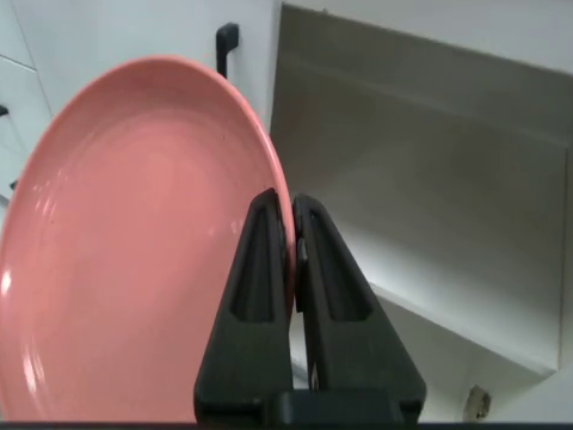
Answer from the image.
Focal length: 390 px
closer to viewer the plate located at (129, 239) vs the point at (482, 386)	the plate located at (129, 239)
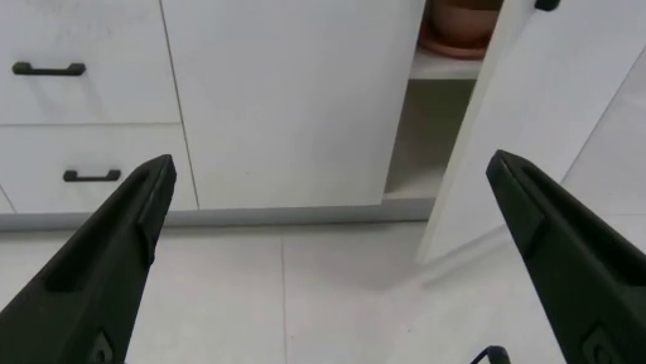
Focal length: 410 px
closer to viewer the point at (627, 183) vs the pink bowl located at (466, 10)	the pink bowl located at (466, 10)
